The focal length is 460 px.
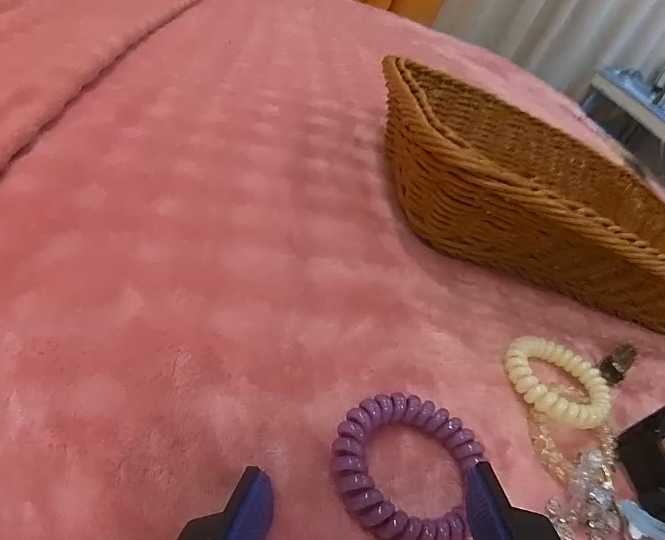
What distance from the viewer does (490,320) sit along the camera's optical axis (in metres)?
0.202

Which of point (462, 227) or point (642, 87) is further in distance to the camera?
point (642, 87)

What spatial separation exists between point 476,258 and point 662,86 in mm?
2490

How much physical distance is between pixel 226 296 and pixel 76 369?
0.059 metres

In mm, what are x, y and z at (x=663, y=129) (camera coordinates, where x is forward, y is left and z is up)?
(1452, -1305, 658)

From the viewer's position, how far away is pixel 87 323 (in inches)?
5.08

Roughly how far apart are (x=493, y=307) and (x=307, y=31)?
0.504 m

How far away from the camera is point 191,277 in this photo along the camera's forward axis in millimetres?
159

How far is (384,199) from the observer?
0.252m

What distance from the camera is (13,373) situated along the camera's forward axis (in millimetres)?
107

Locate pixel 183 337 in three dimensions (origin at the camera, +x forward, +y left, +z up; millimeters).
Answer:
(138, 47, -20)

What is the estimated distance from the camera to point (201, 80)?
308mm

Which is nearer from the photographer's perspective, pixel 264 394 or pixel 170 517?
pixel 170 517

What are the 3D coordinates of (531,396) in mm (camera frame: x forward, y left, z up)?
(162, -78, -48)

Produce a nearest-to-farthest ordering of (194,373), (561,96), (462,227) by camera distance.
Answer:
(194,373) → (462,227) → (561,96)

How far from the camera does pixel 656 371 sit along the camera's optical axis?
0.230m

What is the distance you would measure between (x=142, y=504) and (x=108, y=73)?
0.295m

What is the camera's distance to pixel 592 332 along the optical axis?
0.763 feet

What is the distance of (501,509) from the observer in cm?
8.1

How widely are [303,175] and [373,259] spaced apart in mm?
70

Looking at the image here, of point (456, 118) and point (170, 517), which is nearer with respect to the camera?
point (170, 517)

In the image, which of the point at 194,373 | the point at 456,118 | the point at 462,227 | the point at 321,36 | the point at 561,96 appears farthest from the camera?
the point at 561,96

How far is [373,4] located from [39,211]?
1.909 meters
